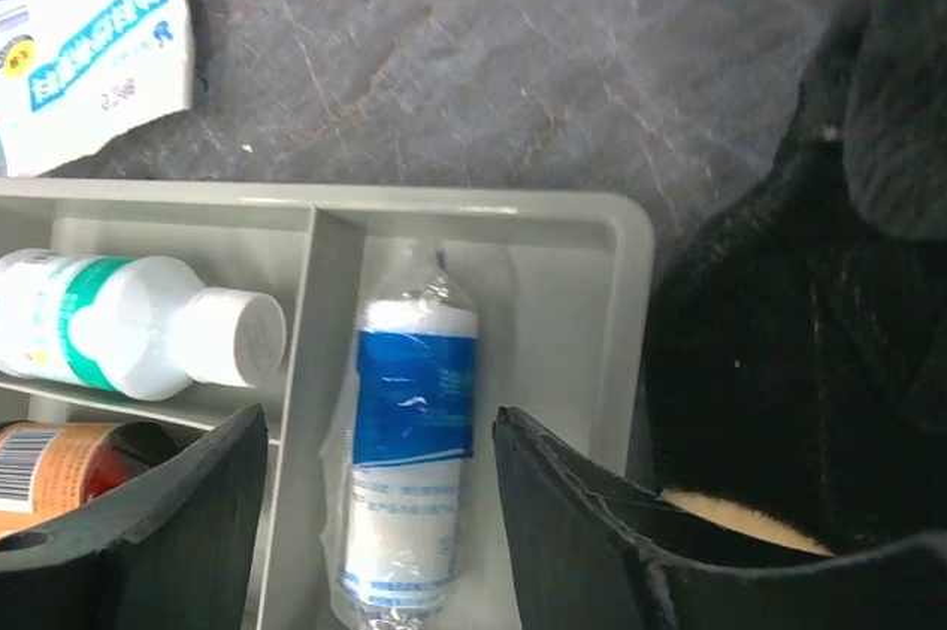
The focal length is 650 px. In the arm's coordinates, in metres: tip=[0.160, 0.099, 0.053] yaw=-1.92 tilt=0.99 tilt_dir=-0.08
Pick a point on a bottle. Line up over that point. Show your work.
Bottle: at (100, 321)
Spot straight below the gripper: (403, 414)
Error right in the picture ≈ -0.088 m
Error up in the picture ≈ 0.025 m
Picture right, in the arm's axes = (cos(yaw), sin(yaw)) = (cos(-1.92), sin(-1.92)) = (-0.342, -0.940)
Picture up, in the arm's axes = (-sin(yaw), cos(yaw)) = (0.940, -0.342)
Move = error right × picture right + error up × picture up = -0.088 × (-0.342, -0.940) + 0.025 × (0.940, -0.342) = (0.054, 0.074) m
Target = tip + move = (0.160, 0.099) + (0.054, 0.074) = (0.214, 0.173) m
Distance to move = √(0.054² + 0.074²) = 0.092 m
Lined up already (within 0.02 m)? 0.092 ≥ 0.02, so no
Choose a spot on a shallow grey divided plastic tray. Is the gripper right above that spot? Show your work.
Shallow grey divided plastic tray: at (548, 253)
Spot straight below the gripper: (403, 414)
Error right in the picture ≈ 0.035 m
Error up in the picture ≈ 0.042 m
Picture right, in the arm's axes = (cos(yaw), sin(yaw)) = (cos(-1.92), sin(-1.92)) = (-0.342, -0.940)
Picture up, in the arm's axes = (-sin(yaw), cos(yaw)) = (0.940, -0.342)
Move = error right × picture right + error up × picture up = 0.035 × (-0.342, -0.940) + 0.042 × (0.940, -0.342) = (0.028, -0.047) m
Target = tip + move = (0.160, 0.099) + (0.028, -0.047) = (0.188, 0.052) m
Distance to move = √(0.028² + (-0.047)²) = 0.055 m
Lined up (within 0.02 m)? 0.055 ≥ 0.02, so no
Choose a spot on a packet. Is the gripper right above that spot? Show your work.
Packet: at (87, 45)
Spot straight below the gripper: (403, 414)
Error right in the picture ≈ -0.122 m
Error up in the picture ≈ 0.127 m
Picture right, in the arm's axes = (cos(yaw), sin(yaw)) = (cos(-1.92), sin(-1.92)) = (-0.342, -0.940)
Picture up, in the arm's axes = (-sin(yaw), cos(yaw)) = (0.940, -0.342)
Move = error right × picture right + error up × picture up = -0.122 × (-0.342, -0.940) + 0.127 × (0.940, -0.342) = (0.161, 0.071) m
Target = tip + move = (0.160, 0.099) + (0.161, 0.071) = (0.321, 0.170) m
Distance to move = √(0.161² + 0.071²) = 0.176 m
Lined up (within 0.02 m)? 0.176 ≥ 0.02, so no
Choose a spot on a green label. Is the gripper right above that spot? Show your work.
Green label: at (91, 276)
Spot straight below the gripper: (403, 414)
Error right in the picture ≈ -0.092 m
Error up in the picture ≈ 0.040 m
Picture right, in the arm's axes = (cos(yaw), sin(yaw)) = (cos(-1.92), sin(-1.92)) = (-0.342, -0.940)
Picture up, in the arm's axes = (-sin(yaw), cos(yaw)) = (0.940, -0.342)
Move = error right × picture right + error up × picture up = -0.092 × (-0.342, -0.940) + 0.040 × (0.940, -0.342) = (0.069, 0.073) m
Target = tip + move = (0.160, 0.099) + (0.069, 0.073) = (0.229, 0.172) m
Distance to move = √(0.069² + 0.073²) = 0.100 m
Lined up (within 0.02 m)? 0.100 ≥ 0.02, so no
